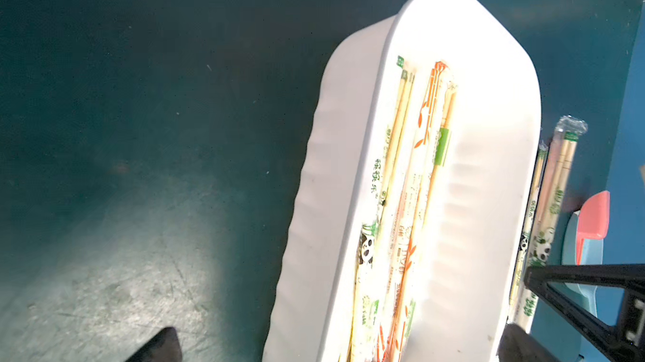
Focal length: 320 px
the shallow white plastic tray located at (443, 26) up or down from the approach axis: Up.
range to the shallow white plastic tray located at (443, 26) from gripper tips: 14 centimeters.
